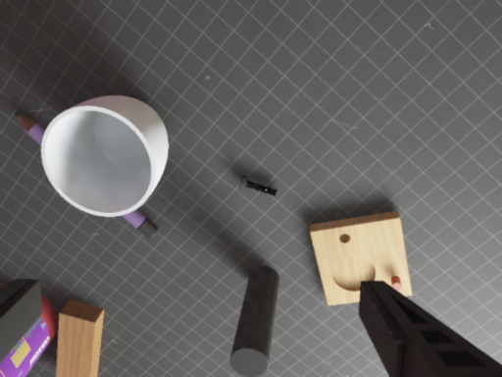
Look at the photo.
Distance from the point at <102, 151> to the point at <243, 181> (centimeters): 9.5
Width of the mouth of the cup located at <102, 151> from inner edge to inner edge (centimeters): 6.1
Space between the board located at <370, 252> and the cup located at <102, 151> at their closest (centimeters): 10.4
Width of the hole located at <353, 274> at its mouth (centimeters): 2.9
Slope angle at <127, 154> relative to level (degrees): 0
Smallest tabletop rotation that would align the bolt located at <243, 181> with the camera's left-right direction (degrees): 16
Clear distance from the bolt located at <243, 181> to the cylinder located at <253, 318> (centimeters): 5.8
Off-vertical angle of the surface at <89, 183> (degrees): 7
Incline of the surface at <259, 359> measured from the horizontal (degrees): 1
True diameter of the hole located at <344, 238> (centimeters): 0.7
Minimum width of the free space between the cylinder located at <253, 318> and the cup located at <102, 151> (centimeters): 9.5
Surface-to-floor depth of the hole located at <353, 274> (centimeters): 0.4
